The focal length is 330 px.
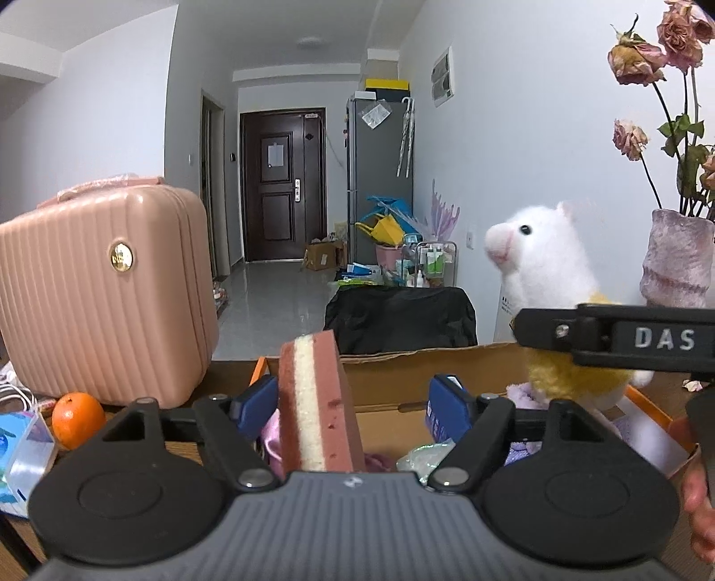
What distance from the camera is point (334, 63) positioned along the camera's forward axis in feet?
11.702

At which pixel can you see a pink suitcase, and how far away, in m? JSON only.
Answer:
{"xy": [103, 295], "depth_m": 0.256}

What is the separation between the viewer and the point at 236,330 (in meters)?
2.455

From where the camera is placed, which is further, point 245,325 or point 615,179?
point 245,325

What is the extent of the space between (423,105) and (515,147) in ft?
4.698

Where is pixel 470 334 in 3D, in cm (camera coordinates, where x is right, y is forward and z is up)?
(38.3, 105.5, -11.9)

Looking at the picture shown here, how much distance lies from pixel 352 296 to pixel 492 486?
3.563 ft

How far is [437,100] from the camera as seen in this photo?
6.421 ft

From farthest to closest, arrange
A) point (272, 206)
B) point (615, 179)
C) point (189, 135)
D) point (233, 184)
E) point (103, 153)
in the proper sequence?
point (272, 206), point (233, 184), point (189, 135), point (103, 153), point (615, 179)

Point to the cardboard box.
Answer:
(447, 367)

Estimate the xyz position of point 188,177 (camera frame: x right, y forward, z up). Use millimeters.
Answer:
(-1510, 2623, 1102)

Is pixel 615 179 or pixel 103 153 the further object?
pixel 103 153

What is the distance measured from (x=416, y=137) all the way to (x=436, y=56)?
81.1cm

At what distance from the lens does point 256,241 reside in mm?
4568

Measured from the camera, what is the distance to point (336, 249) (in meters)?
4.136

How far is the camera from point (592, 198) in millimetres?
779

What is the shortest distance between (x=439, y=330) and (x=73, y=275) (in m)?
1.045

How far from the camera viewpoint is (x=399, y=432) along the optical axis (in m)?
0.306

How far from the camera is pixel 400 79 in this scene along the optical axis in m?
2.842

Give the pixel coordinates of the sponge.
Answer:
(317, 402)
